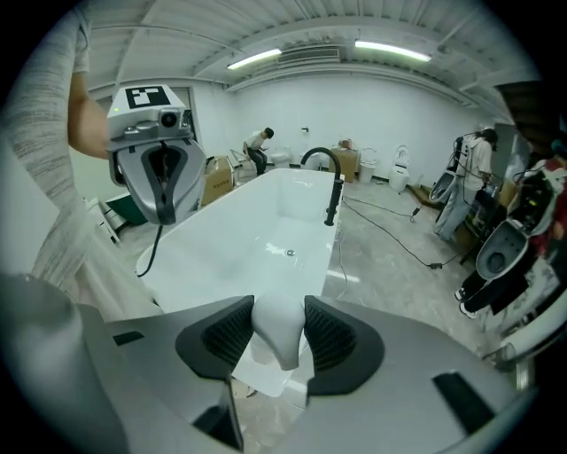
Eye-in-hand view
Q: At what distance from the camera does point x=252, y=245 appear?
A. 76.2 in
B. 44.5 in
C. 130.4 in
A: B.
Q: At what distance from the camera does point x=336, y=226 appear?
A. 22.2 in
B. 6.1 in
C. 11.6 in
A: A.
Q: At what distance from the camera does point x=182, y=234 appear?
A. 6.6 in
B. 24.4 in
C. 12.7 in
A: B.
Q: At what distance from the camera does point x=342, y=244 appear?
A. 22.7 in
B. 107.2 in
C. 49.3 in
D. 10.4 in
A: C.
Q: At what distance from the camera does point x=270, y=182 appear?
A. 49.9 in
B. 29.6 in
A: A.
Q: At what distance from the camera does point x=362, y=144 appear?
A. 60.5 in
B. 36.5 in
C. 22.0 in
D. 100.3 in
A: D.
